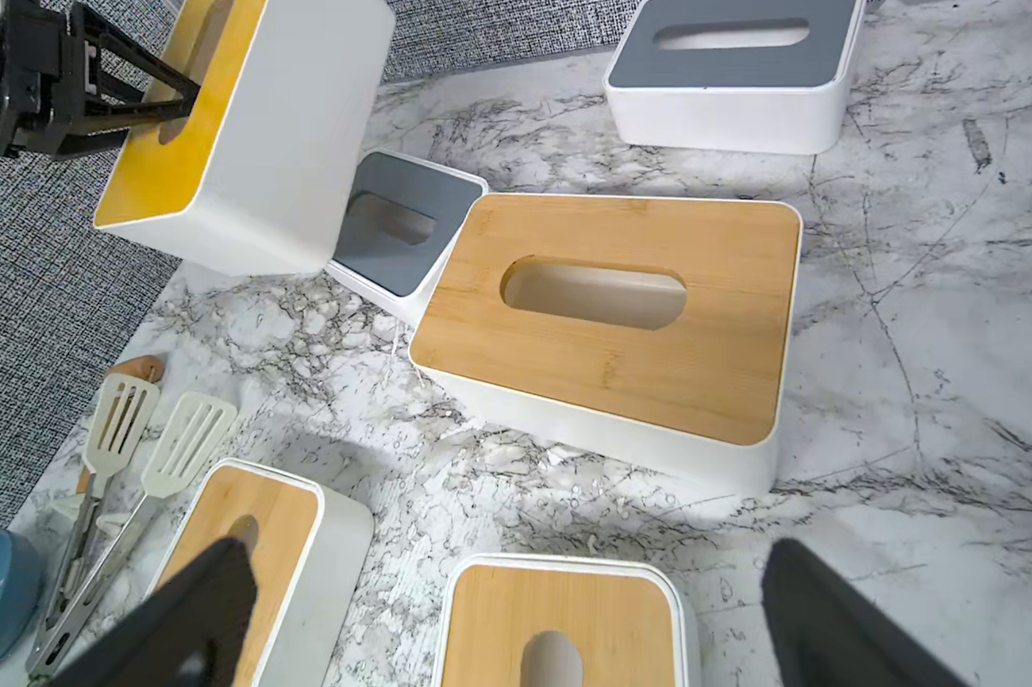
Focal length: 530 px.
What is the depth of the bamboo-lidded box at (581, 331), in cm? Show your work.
Actual size ≈ 20.7 cm
Edge pixels: (424, 316), (785, 351)
Size in the image = sqrt((785 - 424)^2 + (351 - 316)^2) = 363 px
Depth = focal length * actual size / size in the image = 530 * 20.7 / 363 = 30.2 cm
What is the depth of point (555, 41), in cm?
63.2
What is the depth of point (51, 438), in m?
0.649
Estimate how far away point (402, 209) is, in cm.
49.1
